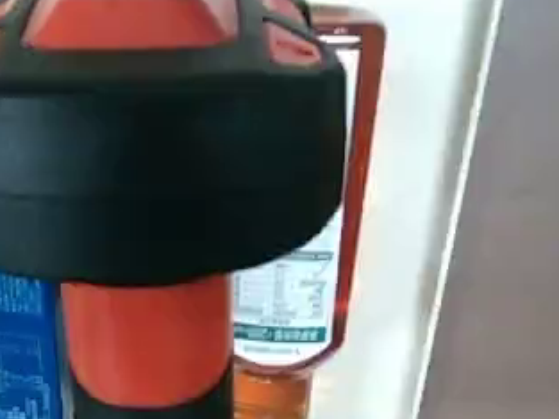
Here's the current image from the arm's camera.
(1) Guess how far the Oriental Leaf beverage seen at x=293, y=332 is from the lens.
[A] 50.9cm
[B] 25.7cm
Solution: [B] 25.7cm
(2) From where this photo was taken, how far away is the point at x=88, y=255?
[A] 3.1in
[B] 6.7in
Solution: [A] 3.1in
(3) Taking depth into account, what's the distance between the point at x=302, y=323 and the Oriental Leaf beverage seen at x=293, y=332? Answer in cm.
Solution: 0.5cm
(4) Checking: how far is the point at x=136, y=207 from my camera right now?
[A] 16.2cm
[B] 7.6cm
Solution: [B] 7.6cm
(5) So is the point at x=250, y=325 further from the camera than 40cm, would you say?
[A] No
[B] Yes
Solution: [A] No
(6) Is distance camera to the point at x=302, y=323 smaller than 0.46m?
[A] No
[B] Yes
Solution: [B] Yes
